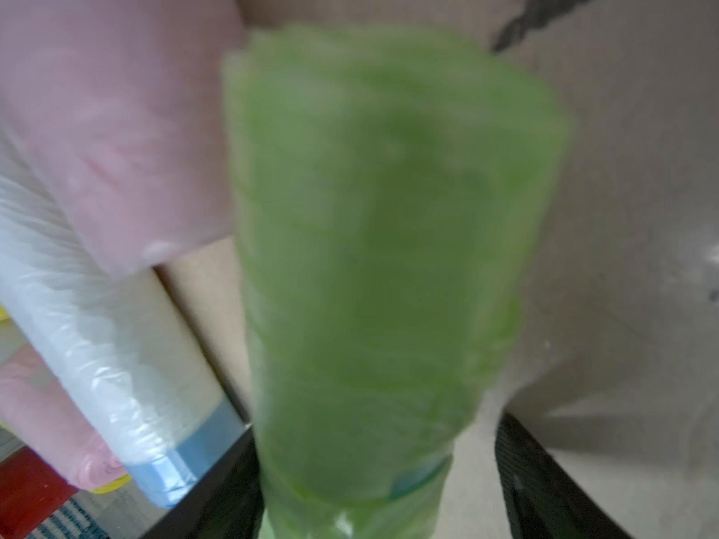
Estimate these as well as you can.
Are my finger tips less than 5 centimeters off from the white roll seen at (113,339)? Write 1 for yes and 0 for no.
0

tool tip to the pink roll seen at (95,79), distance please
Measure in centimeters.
10.4 centimeters in a straight line.

